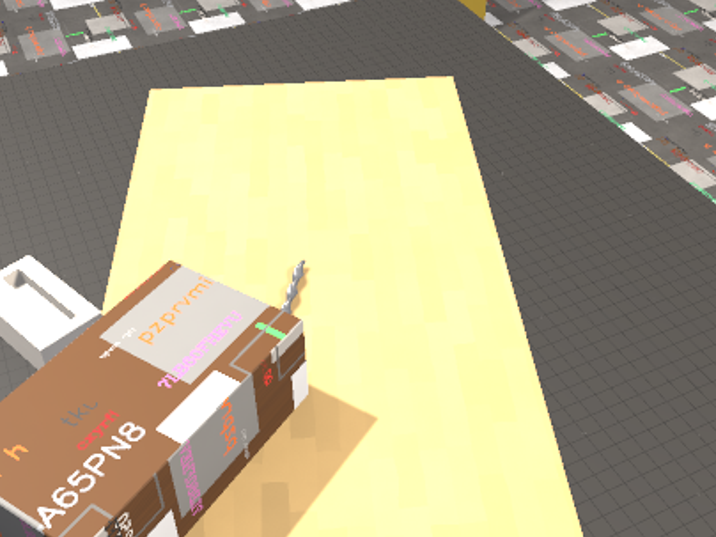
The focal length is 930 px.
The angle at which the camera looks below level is 42°.
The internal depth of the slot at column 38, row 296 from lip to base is 1.1 centimetres.
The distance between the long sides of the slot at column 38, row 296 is 1.3 centimetres.
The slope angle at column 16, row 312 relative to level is 1°.
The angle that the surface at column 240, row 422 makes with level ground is 90°.
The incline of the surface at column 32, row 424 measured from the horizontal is 0°.
